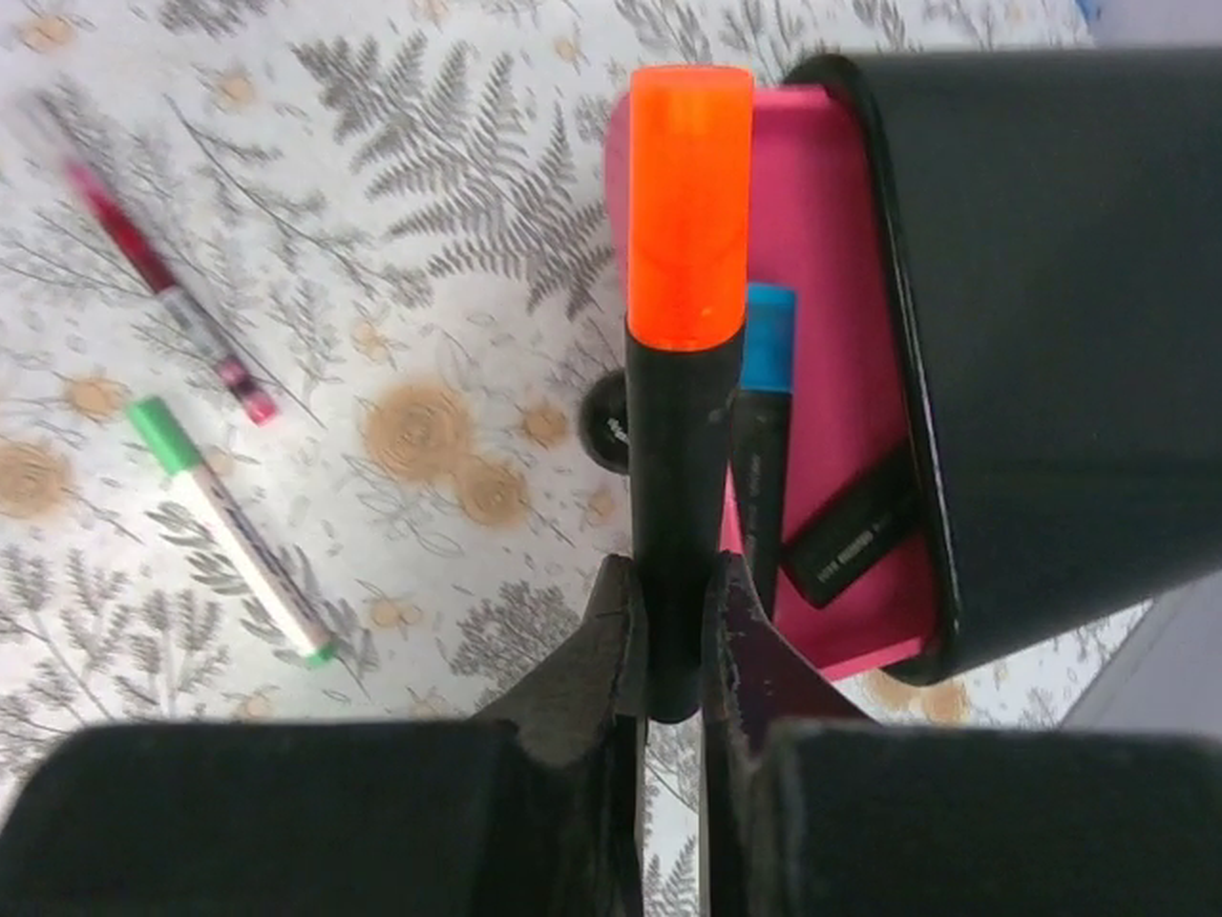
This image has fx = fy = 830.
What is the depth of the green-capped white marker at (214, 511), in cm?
31.5
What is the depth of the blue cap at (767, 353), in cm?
25.3
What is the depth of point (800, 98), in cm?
23.8
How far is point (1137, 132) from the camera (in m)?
0.26
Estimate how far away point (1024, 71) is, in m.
0.25
